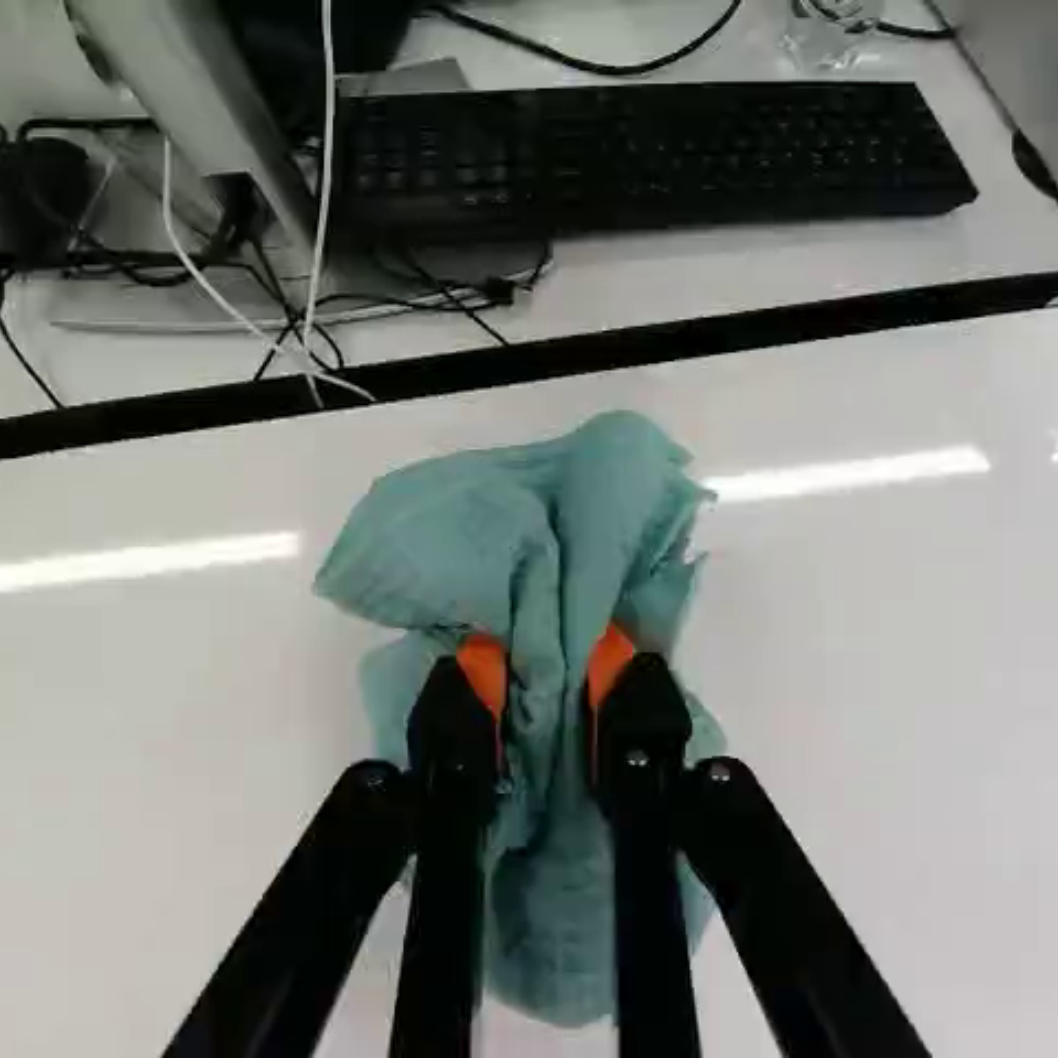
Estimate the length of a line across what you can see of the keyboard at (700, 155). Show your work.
True size ≈ 42.3 cm
Opposite edges: (335, 172), (951, 145)
Size in pixels = sqrt((951 - 335)^2 + (172 - 145)^2) = 617 px
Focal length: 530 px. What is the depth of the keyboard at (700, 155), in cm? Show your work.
Distance from the camera = focal length * true size / size in pixels = 530 * 42.3 / 617 = 36.3 cm
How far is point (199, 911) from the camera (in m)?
0.27
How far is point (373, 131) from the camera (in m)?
0.35
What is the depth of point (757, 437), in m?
0.34
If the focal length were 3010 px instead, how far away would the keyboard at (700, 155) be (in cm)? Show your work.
Distance from the camera = focal length * true size / size in pixels = 3010 * 42.3 / 617 = 206.4 cm
